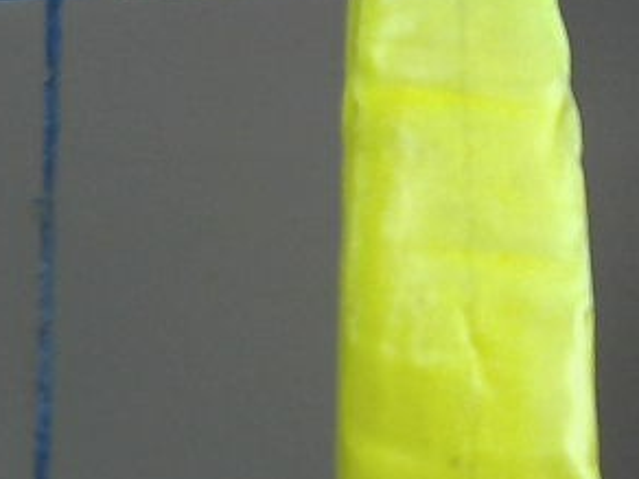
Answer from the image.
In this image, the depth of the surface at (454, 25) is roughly 0.133 meters.
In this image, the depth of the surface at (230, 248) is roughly 0.471 meters.
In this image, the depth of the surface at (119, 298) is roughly 0.501 meters.
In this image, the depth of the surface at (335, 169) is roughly 0.446 meters.
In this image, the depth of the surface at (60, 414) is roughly 0.520 meters.
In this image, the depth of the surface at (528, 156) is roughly 0.130 meters.
